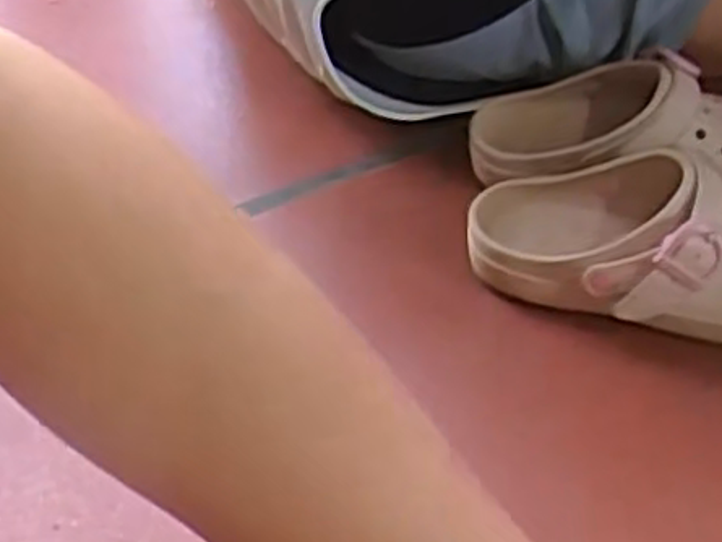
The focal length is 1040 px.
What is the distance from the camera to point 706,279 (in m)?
0.621

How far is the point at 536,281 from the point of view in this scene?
66.2 cm

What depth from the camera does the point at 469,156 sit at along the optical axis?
759mm

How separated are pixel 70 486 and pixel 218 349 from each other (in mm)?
430

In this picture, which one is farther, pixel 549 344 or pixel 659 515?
pixel 549 344

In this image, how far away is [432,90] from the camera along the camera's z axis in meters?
0.819

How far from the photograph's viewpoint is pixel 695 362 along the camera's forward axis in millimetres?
645

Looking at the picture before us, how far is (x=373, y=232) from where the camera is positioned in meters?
0.742

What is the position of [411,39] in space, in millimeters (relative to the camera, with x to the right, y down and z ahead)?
(41, -186, 844)

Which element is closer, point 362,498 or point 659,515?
point 362,498

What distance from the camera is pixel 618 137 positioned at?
2.281ft

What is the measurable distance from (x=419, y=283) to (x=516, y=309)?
7.3 cm

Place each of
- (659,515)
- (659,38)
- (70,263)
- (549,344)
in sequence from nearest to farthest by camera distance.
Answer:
1. (70,263)
2. (659,515)
3. (549,344)
4. (659,38)

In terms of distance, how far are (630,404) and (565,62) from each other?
28.2 cm

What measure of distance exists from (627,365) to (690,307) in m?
0.054

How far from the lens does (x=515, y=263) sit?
663 millimetres

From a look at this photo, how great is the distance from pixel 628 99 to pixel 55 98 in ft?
1.836

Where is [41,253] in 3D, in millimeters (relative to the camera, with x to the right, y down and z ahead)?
(-65, -3, 216)

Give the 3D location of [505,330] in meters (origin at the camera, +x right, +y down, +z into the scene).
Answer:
(0.096, 0.039, 0.689)

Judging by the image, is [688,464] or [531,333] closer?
[688,464]

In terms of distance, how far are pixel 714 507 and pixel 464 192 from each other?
0.275 m

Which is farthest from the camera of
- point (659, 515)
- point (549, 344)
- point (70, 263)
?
point (549, 344)

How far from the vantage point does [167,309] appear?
8.59 inches
